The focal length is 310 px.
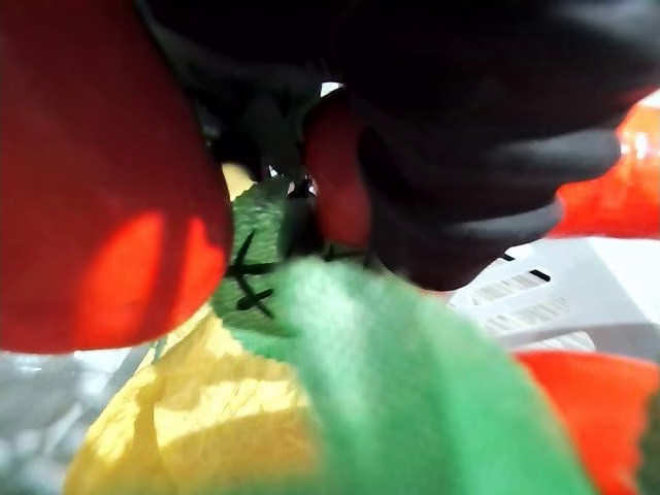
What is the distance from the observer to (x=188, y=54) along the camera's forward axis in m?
0.064

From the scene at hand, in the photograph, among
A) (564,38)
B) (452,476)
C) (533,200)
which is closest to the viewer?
(564,38)

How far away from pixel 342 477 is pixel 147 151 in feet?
0.312

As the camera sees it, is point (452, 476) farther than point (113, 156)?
Yes

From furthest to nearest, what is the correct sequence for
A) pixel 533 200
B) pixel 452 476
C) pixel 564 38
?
pixel 452 476 > pixel 533 200 > pixel 564 38

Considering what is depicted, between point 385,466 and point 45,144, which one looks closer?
point 45,144

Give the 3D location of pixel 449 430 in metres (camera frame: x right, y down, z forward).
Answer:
(0.031, 0.049, 0.088)

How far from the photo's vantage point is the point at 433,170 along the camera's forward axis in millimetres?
58

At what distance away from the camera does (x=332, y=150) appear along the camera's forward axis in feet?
0.219

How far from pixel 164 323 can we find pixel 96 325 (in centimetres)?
1.3

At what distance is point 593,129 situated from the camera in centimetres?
5.2

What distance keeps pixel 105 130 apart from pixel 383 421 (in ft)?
0.303

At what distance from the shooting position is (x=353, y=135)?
2.53 inches

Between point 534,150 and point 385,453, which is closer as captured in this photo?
point 534,150

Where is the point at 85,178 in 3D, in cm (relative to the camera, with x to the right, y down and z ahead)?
(-4.0, -1.2, 5.0)

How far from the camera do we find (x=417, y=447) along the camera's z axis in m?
0.088

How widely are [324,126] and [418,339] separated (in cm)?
6.3

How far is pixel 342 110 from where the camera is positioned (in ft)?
0.210

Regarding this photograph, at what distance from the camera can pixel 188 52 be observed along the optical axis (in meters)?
0.064

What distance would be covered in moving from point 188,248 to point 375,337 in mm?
55

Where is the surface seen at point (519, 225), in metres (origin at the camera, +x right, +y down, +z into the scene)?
(0.038, -0.007, 0.066)

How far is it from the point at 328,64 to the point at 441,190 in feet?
0.110

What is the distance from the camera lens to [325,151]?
0.222 feet
